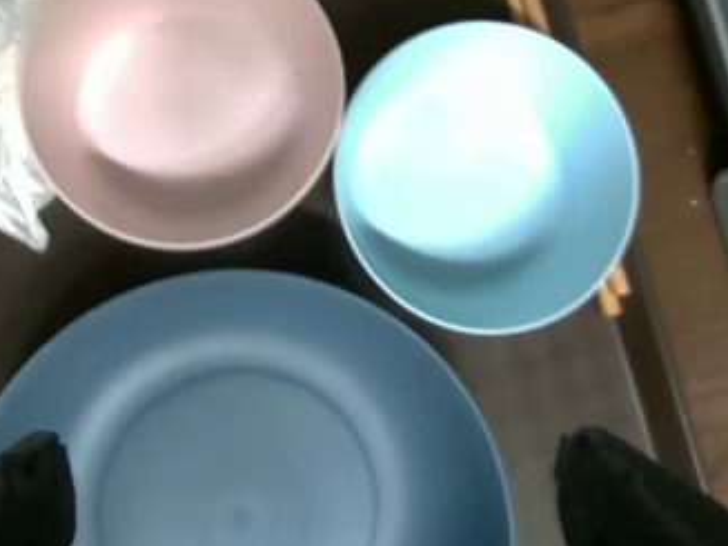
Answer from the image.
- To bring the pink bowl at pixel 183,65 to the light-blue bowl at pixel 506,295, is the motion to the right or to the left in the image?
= right
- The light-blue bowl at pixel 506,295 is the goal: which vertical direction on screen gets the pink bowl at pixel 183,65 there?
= down
